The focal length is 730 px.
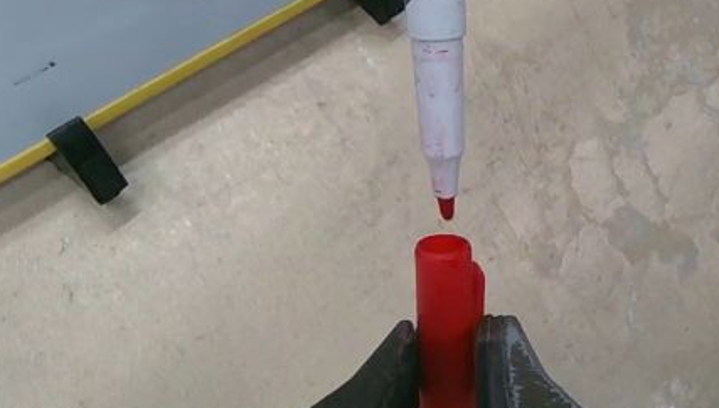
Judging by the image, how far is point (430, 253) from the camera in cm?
13.4

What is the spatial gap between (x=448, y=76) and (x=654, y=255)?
24.0 centimetres

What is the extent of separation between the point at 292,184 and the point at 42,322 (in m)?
0.104

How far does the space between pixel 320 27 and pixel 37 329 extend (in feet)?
0.571

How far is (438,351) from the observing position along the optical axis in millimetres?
136

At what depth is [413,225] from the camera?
0.316 meters

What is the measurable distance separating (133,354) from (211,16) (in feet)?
0.440

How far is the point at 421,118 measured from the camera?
0.125 metres

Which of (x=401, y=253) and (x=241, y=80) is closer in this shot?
(x=401, y=253)

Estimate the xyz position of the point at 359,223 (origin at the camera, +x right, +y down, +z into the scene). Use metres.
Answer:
(0.001, 0.008, 0.314)

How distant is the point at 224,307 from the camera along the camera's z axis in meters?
0.294

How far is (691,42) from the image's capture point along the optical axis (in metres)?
0.376

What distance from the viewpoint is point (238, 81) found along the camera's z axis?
0.336 m

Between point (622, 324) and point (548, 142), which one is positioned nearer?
point (622, 324)

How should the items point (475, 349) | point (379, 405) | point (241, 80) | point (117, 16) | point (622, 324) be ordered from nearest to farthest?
point (379, 405) → point (475, 349) → point (117, 16) → point (622, 324) → point (241, 80)

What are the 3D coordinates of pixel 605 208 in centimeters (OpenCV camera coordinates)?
(11.6, 0.2, 32.8)

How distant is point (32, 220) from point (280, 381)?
0.369ft

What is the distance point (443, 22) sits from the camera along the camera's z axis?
0.116 meters

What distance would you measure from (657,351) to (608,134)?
11.0 centimetres

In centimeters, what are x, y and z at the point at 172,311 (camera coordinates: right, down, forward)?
(-6.9, 4.1, 29.2)

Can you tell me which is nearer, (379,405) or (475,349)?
(379,405)

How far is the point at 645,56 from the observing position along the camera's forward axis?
368mm

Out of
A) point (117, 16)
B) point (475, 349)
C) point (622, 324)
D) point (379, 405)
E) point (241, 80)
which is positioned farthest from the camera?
point (241, 80)
